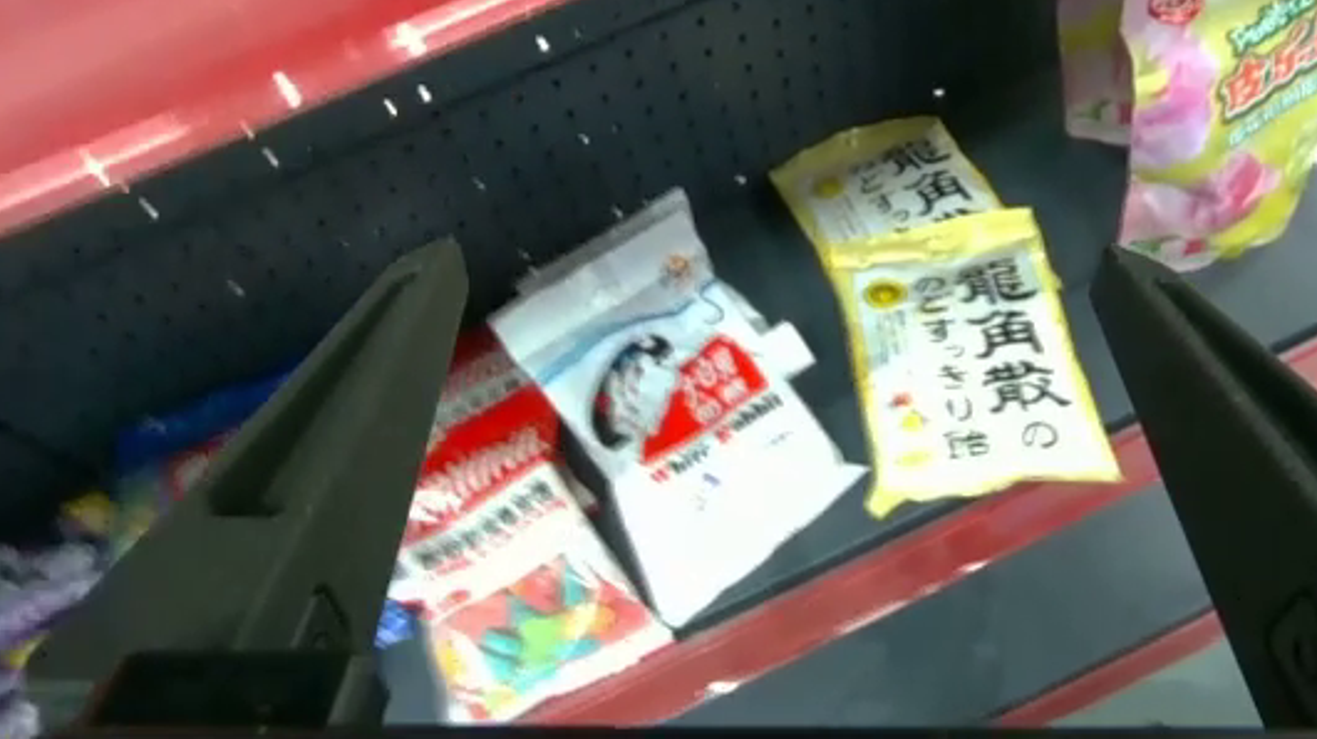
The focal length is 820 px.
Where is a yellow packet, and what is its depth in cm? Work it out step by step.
Position in the image: (980, 415)
Edges: (855, 377), (1069, 343)
Apparent size = sqrt((1069 - 855)^2 + (377 - 343)^2) = 217 px
Actual size ≈ 12.3 cm
Depth = focal length * actual size / apparent size = 820 * 12.3 / 217 = 46.5 cm
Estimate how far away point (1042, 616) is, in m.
0.767
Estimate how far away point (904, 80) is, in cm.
60.2
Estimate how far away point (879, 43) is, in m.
0.574
